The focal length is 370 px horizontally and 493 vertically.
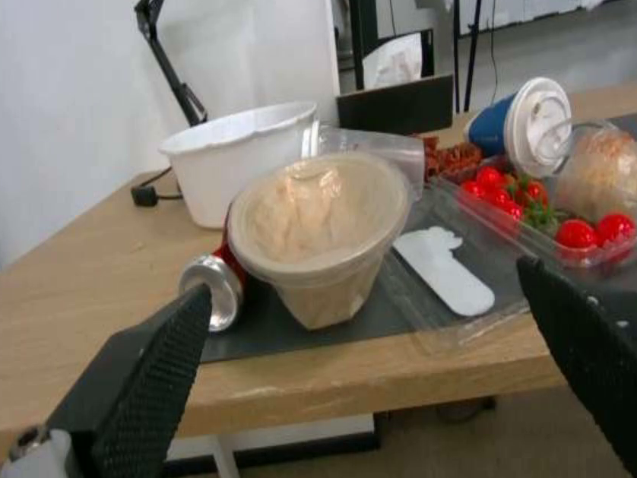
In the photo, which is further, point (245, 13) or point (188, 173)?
point (245, 13)

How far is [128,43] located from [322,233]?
0.667 metres

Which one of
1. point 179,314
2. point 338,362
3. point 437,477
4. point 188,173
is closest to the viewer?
point 179,314

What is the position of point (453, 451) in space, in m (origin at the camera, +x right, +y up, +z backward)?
(0.389, -0.459, -1.036)

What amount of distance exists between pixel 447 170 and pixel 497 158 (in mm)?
58

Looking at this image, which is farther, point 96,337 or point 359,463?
point 359,463

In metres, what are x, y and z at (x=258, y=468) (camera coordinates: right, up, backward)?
(-0.180, -0.527, -1.122)

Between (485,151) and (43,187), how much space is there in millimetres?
964

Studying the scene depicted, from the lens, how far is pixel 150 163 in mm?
874

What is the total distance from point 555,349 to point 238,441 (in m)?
1.143

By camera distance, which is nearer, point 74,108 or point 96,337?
point 96,337

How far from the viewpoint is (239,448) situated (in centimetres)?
111.2

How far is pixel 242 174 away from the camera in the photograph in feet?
1.478

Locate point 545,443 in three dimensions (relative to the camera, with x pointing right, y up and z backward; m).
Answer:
(0.640, -0.432, -1.004)

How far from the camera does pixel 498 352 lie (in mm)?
226

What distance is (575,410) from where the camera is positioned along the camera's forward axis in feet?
3.497

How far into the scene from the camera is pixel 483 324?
0.237 metres

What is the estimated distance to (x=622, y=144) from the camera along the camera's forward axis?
12.25 inches

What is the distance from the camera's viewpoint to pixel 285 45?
744 mm

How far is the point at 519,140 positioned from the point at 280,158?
0.276 metres

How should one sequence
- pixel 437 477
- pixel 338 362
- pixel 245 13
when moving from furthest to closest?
pixel 437 477
pixel 245 13
pixel 338 362

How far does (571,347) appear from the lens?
91mm

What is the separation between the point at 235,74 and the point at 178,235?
1.315 ft
